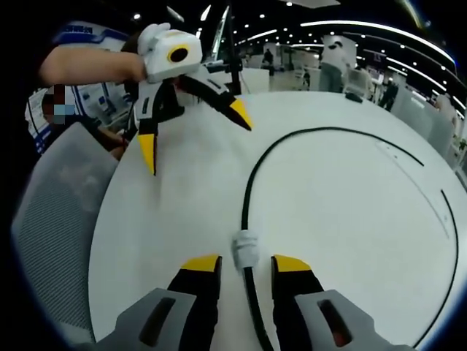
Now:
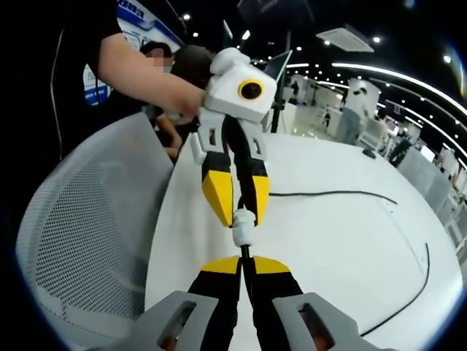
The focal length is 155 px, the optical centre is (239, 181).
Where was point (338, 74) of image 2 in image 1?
[310, 34]
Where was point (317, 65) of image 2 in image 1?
[285, 29]
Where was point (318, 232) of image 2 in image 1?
[284, 202]
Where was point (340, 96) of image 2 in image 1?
[317, 56]
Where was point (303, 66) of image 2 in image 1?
[271, 32]
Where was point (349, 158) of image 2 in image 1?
[331, 104]
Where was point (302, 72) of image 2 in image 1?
[272, 39]
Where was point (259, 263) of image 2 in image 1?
on the gripper
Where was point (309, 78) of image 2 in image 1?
[281, 44]
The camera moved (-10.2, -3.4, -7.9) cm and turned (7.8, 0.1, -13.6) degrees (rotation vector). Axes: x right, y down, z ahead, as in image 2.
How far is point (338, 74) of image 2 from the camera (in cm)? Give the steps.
In image 1: (310, 34)
Lens distortion: too large to triangulate
Depth ~ 360.2 cm
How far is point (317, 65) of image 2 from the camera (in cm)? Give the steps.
In image 1: (285, 29)
Lens distortion: too large to triangulate
Depth ~ 383.2 cm
